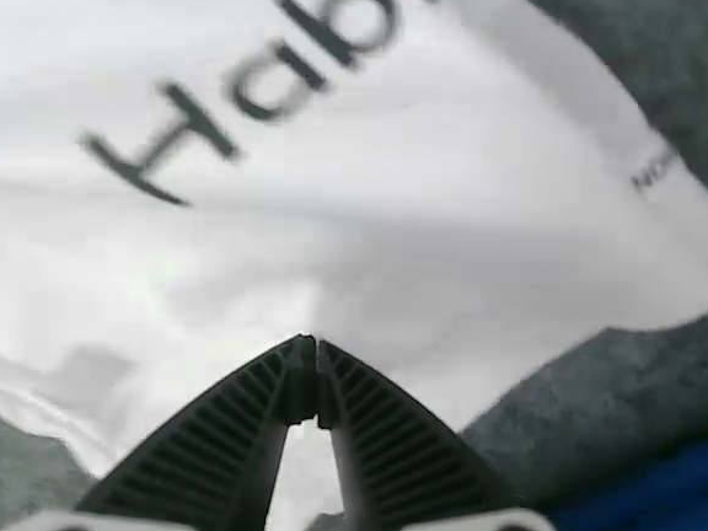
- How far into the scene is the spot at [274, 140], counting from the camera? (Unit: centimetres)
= 13.0
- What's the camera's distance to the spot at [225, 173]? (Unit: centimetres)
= 13.3
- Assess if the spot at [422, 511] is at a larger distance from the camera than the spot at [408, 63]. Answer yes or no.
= No
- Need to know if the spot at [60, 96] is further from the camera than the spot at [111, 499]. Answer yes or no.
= Yes
